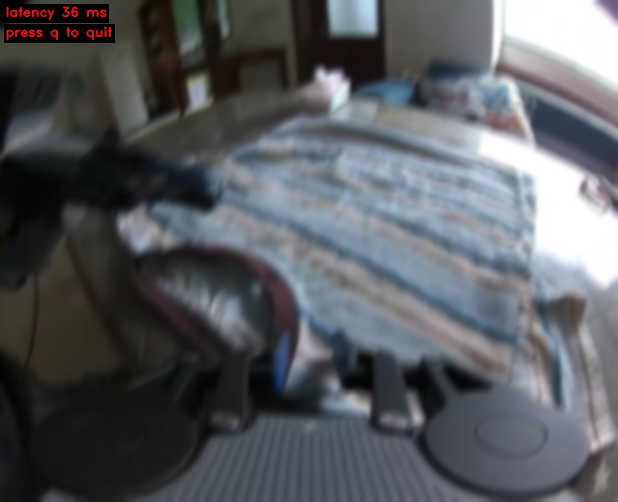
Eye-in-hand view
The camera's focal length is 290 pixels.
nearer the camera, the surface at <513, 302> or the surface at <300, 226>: surface at <513, 302>
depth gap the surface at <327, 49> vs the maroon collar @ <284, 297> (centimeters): 178.7
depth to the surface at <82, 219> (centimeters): 33.7
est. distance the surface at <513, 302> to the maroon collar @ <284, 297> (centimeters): 18.3
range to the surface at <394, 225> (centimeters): 25.7
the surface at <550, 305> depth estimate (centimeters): 17.2
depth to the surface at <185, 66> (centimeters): 197.6
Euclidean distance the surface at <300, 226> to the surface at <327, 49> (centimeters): 254.9
